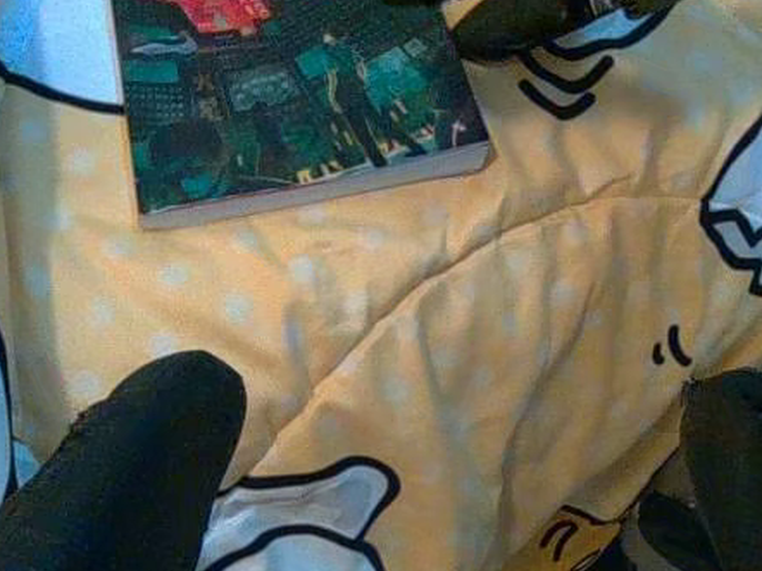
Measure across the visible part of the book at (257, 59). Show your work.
Physical span ≈ 14.1 cm
Endpoints: (121, 76), (448, 36)
Span in pixels = √((448 - 121)² + (76 - 36)²) = 329 px
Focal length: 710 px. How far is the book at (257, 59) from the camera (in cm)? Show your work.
Distance from the camera = focal length × physical span / span in pixels = 710 × 14.1 / 329 = 30.4 cm
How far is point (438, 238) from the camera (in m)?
0.287
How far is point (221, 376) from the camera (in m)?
0.098
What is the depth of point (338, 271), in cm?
27.5
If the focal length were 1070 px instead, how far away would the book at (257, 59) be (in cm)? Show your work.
Distance from the camera = focal length × physical span / span in pixels = 1070 × 14.1 / 329 = 45.9 cm
